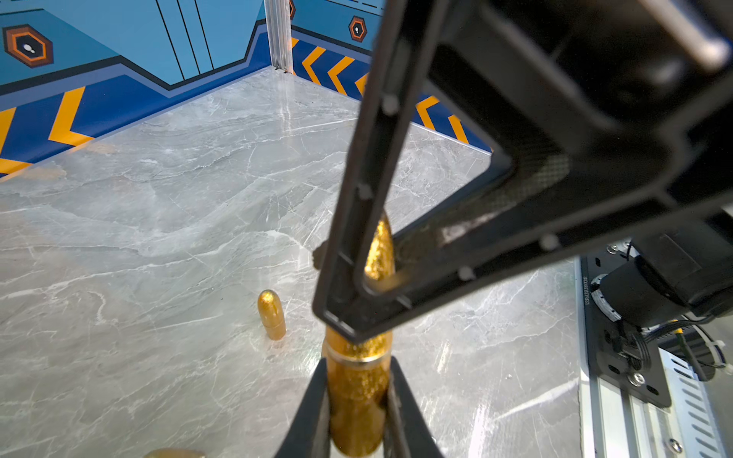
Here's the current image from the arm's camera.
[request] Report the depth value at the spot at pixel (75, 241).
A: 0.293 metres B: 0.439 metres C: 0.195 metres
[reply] A
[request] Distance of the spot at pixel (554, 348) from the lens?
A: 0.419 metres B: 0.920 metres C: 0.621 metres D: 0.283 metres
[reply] D
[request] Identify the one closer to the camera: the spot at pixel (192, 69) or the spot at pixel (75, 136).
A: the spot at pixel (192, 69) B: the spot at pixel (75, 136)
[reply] B
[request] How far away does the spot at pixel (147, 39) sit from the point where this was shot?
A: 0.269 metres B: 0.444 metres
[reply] B
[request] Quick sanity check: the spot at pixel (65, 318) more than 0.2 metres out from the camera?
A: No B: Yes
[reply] B
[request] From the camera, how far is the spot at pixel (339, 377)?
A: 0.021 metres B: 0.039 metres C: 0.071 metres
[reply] C
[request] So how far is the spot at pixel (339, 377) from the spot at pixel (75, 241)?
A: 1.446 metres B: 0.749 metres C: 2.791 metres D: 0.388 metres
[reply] D
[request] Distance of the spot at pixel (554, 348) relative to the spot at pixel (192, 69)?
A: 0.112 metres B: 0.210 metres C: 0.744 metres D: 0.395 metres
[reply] C
